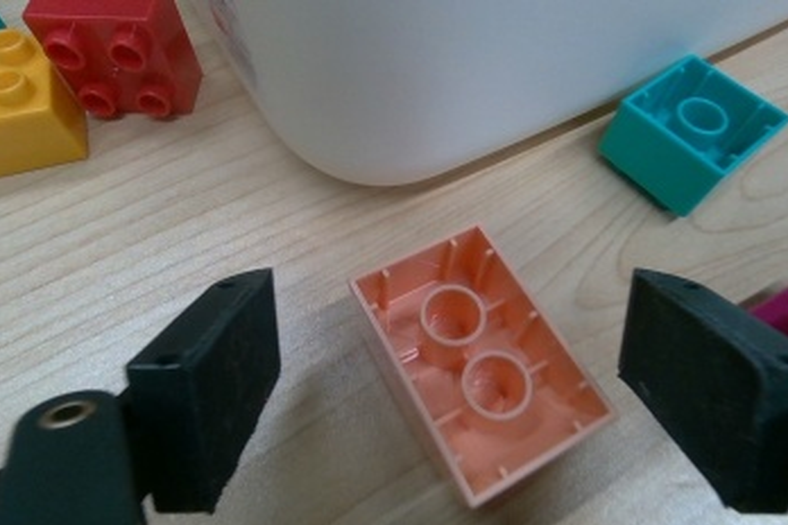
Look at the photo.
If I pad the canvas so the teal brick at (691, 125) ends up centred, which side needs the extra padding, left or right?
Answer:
Right
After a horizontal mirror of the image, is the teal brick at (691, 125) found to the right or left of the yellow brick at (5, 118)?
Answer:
Left
